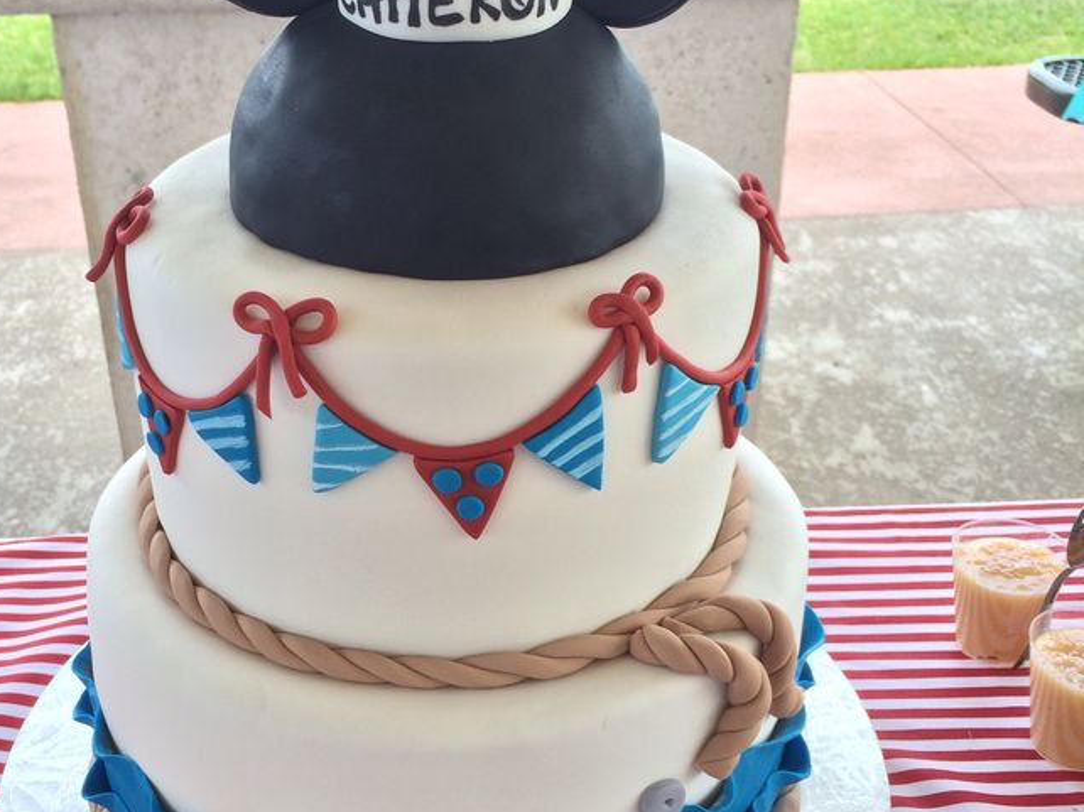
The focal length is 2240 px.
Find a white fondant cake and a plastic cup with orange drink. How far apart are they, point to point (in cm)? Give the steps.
White fondant cake: at (443, 444), depth ≈ 73.3 cm
Plastic cup with orange drink: at (1002, 584), depth ≈ 101.8 cm
Difference across the image ≈ 25.8 cm
Depth difference = 101.8 − 73.3 = 28.5 cm
Straight-line distance = √(difference across the image² + depth difference²) = √(25.8² + 28.5²) = 38.4 cm
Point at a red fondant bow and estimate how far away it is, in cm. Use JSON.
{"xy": [282, 338], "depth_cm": 72.3}
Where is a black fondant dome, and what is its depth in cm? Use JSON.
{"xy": [446, 151], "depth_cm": 72.2}
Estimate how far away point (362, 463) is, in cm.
73.2
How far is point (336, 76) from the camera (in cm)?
73.8
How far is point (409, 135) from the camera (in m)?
0.724
